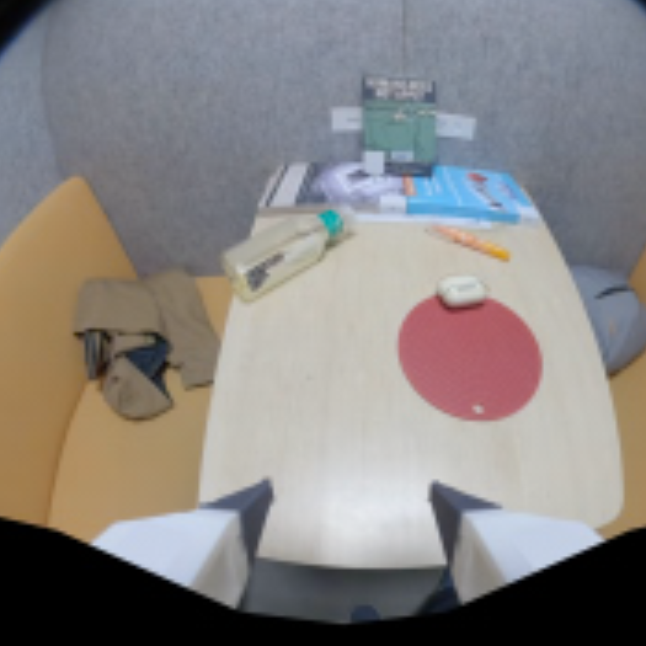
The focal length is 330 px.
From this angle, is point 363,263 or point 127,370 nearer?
point 363,263

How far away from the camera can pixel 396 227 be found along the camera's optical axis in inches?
19.67

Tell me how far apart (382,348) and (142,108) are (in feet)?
2.44

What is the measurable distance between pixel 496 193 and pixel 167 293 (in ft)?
2.62

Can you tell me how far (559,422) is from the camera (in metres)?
0.26

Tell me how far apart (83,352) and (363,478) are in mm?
827

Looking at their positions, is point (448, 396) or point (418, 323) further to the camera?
point (418, 323)

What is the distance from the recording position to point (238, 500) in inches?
4.14

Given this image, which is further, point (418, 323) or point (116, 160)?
point (116, 160)

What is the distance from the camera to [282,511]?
0.25 m

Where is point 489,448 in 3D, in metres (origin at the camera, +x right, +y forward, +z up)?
(0.157, 0.262, -0.120)

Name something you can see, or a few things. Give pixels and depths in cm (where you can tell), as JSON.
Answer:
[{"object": "bag", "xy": [618, 319], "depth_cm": 47.6}, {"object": "bench", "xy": [12, 382]}, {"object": "desk", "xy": [319, 418], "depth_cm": 30.4}, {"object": "red mat", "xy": [466, 359], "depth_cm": 32.5}, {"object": "bottle", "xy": [282, 256], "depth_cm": 40.1}]

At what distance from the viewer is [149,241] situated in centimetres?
85.2

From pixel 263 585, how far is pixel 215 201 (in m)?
1.16

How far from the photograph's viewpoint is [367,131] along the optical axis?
20.88 inches

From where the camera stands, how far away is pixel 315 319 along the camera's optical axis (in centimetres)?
38.7

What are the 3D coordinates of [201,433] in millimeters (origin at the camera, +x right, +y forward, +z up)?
(-257, 613, -228)

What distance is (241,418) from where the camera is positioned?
0.31m
